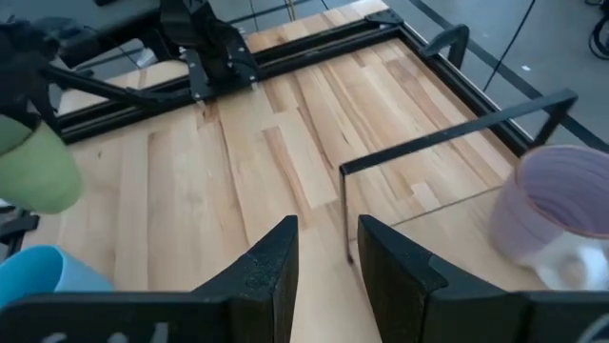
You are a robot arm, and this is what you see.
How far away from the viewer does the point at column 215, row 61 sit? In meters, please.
0.563
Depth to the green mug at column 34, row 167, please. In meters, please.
0.330
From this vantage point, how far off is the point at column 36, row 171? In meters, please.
0.333
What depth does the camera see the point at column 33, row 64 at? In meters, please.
0.291
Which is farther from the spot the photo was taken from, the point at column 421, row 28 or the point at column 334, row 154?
point at column 421, row 28
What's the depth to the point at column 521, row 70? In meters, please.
1.675
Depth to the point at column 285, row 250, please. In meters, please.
0.077
